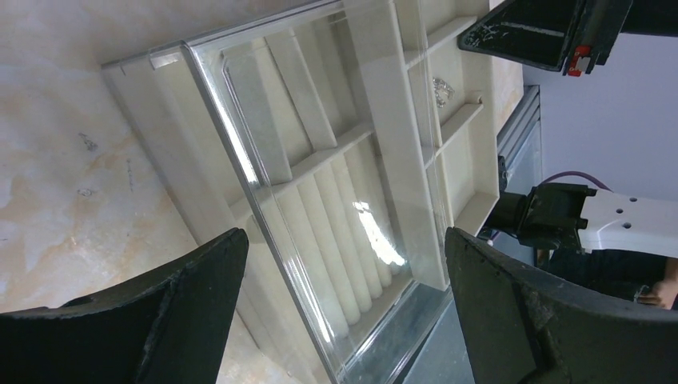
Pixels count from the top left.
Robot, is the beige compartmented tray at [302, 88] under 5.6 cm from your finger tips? no
